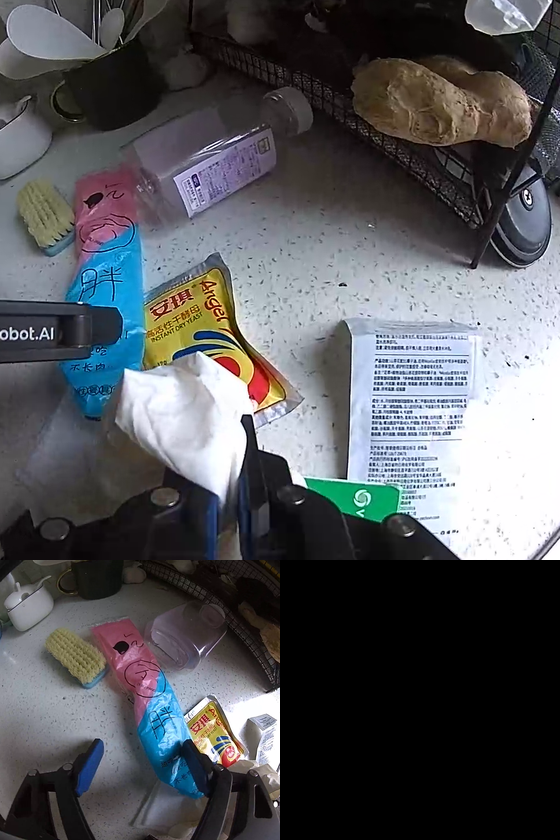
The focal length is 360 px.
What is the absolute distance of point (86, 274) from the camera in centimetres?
18.3

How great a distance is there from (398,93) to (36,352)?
0.175 meters

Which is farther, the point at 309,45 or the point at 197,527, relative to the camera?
the point at 309,45

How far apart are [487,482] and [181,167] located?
227mm

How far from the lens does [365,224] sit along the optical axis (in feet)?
0.683

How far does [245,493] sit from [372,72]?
0.180m

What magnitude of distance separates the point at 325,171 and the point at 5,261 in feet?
0.862

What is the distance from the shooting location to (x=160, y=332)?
171 mm

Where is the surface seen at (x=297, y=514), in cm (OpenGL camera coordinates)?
(0.5, -4.7, -6.0)

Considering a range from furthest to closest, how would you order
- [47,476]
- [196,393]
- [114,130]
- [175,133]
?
[114,130] → [175,133] → [47,476] → [196,393]

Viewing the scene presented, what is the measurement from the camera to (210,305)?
0.176 meters

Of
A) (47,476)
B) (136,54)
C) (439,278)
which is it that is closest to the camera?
(47,476)

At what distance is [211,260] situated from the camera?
7.66 inches

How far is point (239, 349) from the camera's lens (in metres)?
0.159

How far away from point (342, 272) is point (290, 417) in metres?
0.082

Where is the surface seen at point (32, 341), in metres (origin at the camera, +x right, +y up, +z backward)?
(-0.071, -0.016, -0.082)

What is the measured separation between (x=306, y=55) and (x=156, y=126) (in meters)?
0.158

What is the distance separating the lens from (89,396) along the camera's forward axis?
142 mm

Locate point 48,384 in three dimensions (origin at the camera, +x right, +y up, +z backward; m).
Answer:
(-0.133, -0.057, -0.165)

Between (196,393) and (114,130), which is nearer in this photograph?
(196,393)

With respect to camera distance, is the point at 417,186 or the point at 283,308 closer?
the point at 283,308

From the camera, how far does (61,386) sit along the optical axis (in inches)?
6.47

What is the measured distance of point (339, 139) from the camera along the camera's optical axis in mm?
259
